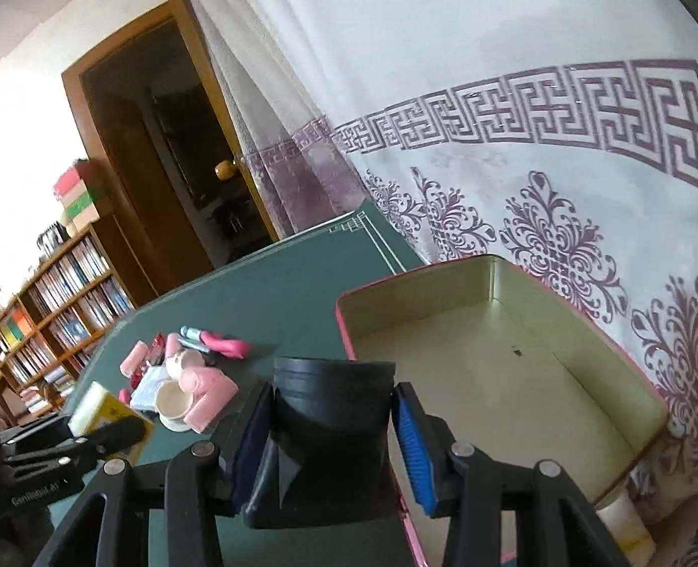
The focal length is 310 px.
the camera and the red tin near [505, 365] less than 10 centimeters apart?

no

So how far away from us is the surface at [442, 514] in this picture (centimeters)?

About 6.0 centimeters.

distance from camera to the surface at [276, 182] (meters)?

Around 0.727 meters.

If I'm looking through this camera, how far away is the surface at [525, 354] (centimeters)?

Estimated at 22.7 centimeters.

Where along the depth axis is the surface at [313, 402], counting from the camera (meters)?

It's roughly 0.102 meters from the lens.

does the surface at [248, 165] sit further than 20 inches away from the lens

yes

